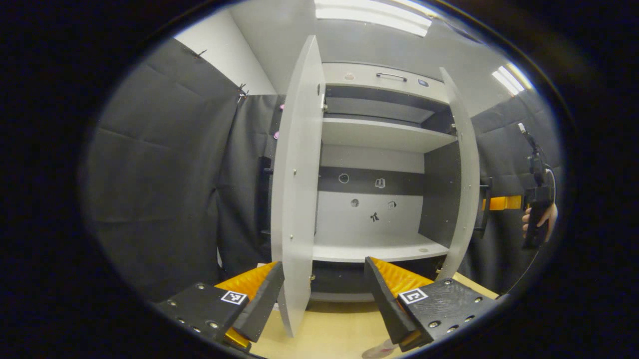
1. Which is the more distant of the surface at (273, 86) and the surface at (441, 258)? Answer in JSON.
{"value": "surface at (273, 86)"}
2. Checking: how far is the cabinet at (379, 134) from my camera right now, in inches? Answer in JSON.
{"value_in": 20.9}
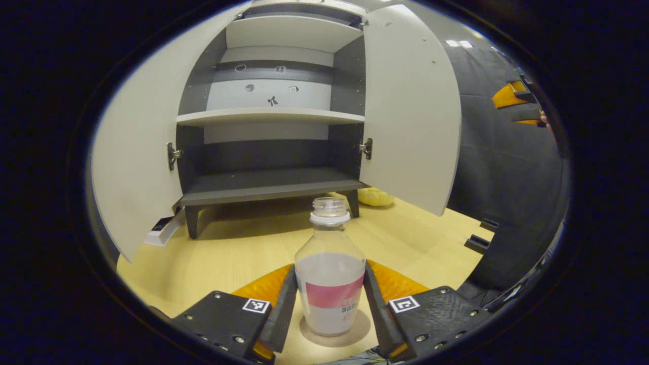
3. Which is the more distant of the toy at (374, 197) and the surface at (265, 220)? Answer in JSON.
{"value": "toy at (374, 197)"}
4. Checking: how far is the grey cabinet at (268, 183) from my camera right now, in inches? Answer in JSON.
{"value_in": 15.1}
